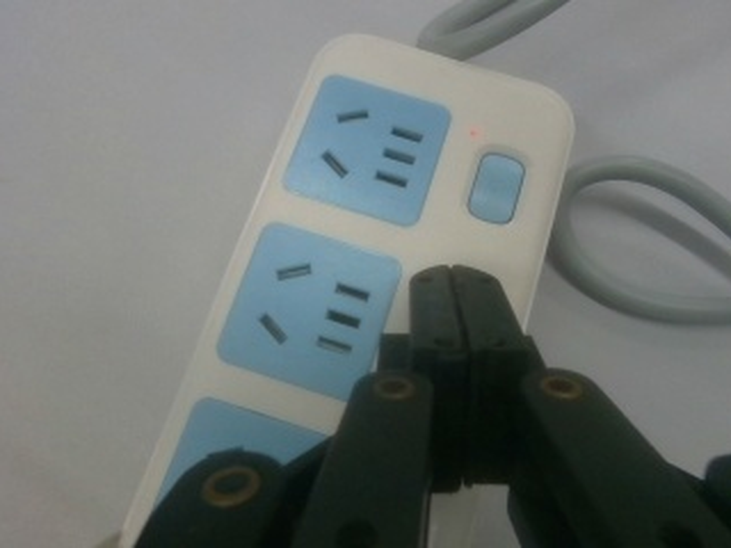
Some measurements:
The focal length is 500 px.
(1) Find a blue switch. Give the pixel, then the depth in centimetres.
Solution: (496,186), 12.0 cm
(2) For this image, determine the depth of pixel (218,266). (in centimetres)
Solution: I'd estimate 14.9 cm.
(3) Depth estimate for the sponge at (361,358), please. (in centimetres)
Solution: I can't tell, because I don't see any sponge.
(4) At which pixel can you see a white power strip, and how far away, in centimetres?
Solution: (380,229), 11.8 cm
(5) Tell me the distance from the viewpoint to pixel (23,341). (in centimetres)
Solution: The camera is 14.6 cm from pixel (23,341).
